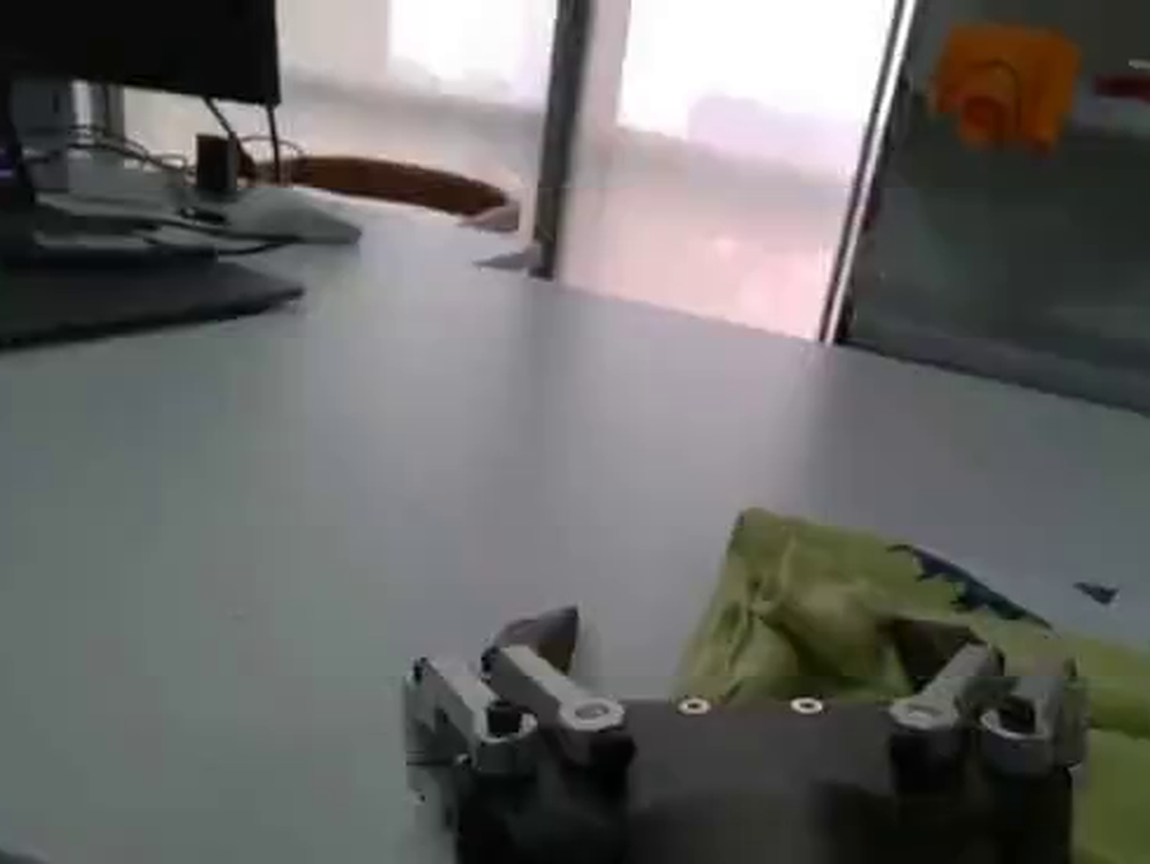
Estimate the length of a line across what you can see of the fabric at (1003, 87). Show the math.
True size ≈ 18.2 cm
Edge pixels: (934, 76), (1071, 99)
Size in pixels = √((1071 - 934)² + (99 - 76)²) = 139 px
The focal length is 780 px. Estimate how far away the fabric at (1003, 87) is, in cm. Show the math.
Depth = focal length × true size / size in pixels = 780 × 18.2 / 139 = 102.1 cm
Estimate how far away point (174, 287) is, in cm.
42.7
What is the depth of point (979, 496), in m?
0.383
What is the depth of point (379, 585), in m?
0.227
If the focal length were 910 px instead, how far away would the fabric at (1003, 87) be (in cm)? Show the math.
Depth = focal length × true size / size in pixels = 910 × 18.2 / 139 = 119.2 cm
